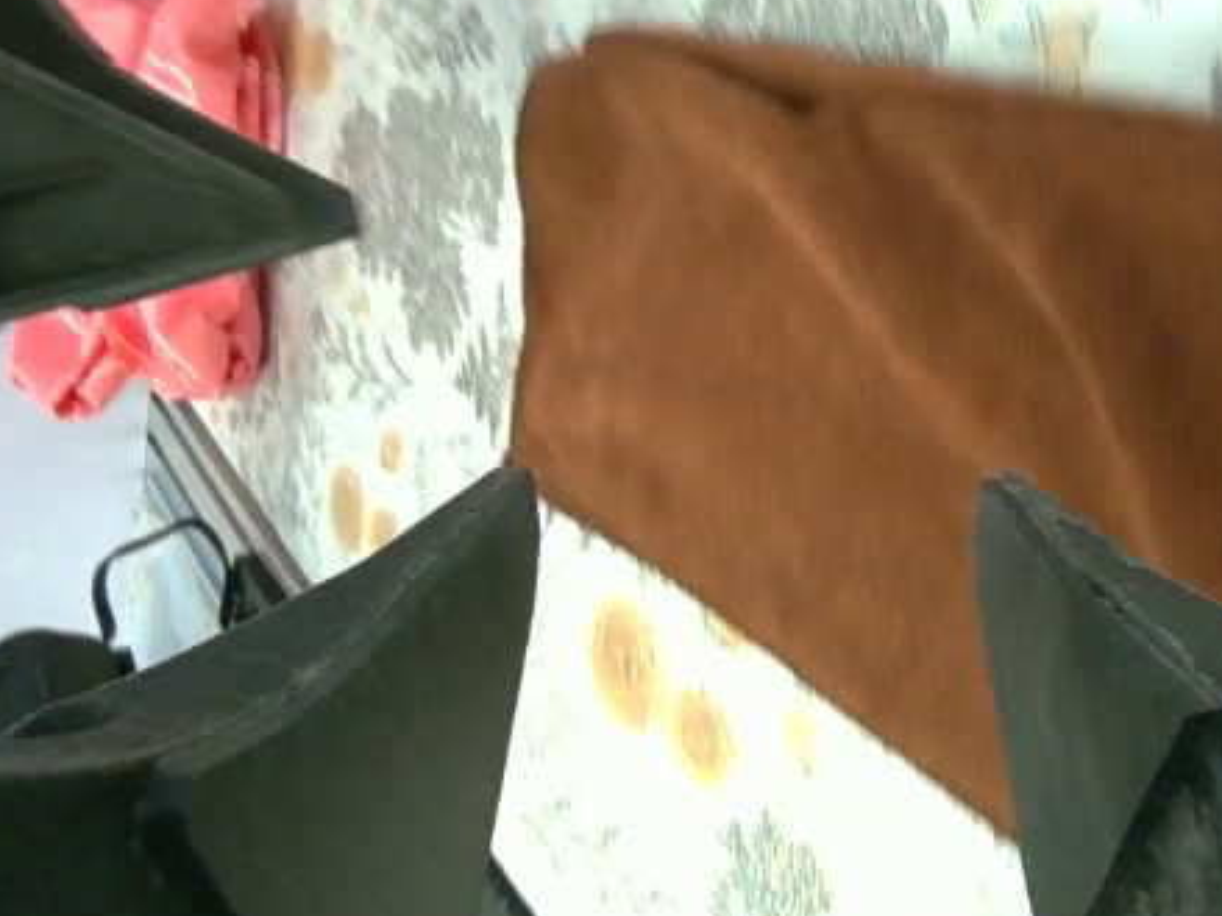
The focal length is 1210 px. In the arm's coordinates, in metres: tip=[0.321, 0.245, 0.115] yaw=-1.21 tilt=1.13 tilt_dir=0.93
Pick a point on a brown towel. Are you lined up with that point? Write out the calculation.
Brown towel: pixel (900, 279)
Spot straight below the gripper: (1194, 440)
Gap right in the picture ≈ -0.070 m
Gap up in the picture ≈ 0.031 m
Picture right, in the arm's axes = (cos(yaw), sin(yaw)) = (cos(-1.21), sin(-1.21)) = (0.353, -0.936)
Picture up, in the arm's axes = (-sin(yaw), cos(yaw)) = (0.936, 0.353)
Move = gap right × picture right + gap up × picture up = -0.070 × (0.353, -0.936) + 0.031 × (0.936, 0.353) = (0.004, 0.076) m
Target = tip + move = (0.321, 0.245) + (0.004, 0.076) = (0.325, 0.321) m
Distance to move = √(0.004² + 0.076²) = 0.076 m
Lined up (within 0.02 m)? 0.076 ≥ 0.02, so no
